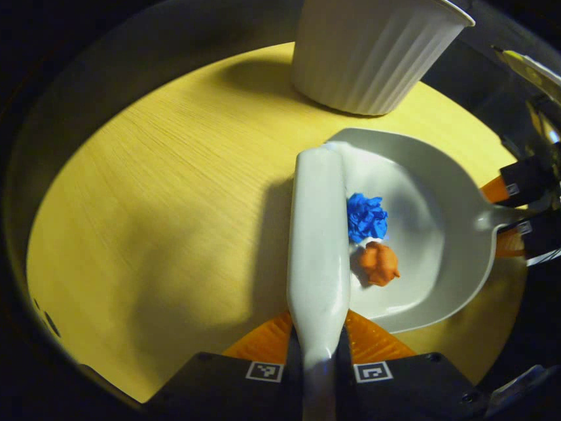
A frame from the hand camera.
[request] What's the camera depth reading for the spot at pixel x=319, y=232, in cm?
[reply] About 12.1 cm.
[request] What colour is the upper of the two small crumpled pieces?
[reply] Blue
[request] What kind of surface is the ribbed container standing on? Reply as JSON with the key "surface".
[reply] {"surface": "wooden tabletop"}
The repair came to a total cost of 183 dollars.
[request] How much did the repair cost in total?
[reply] The repair cost 183 dollars in total.
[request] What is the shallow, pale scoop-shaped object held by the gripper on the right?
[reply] A dustpan
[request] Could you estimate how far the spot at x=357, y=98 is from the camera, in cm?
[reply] That's 22.2 cm.
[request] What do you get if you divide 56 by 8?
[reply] Dividing 56 by 8 gives 7.
